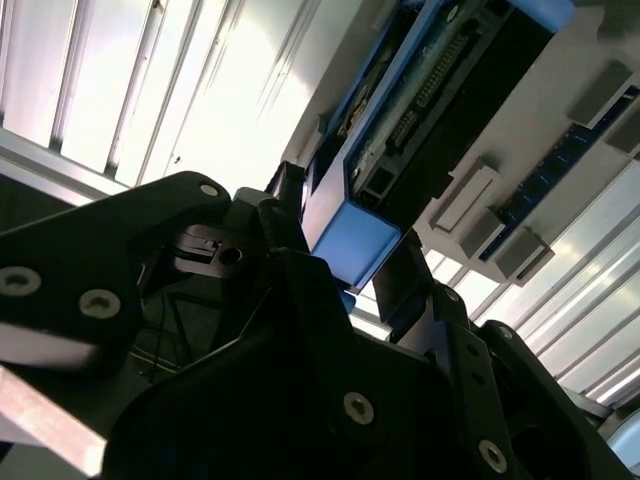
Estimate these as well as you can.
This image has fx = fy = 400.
From the viewpoint of this photo, the spot at pixel (494,443) is 69 millimeters away.
The photo places the spot at pixel (556,333) at a depth of 355 millimeters.
Between the spot at pixel (381,160) and the spot at pixel (43,62), the distance is 252 millimeters.
The distance between the lens and the spot at pixel (384,245) is 129 millimeters.
The range from the camera to the spot at pixel (54,50) is 248 millimeters.
Given the spot at pixel (381,160) and the spot at pixel (43,62), the farther one from the lens is the spot at pixel (43,62).
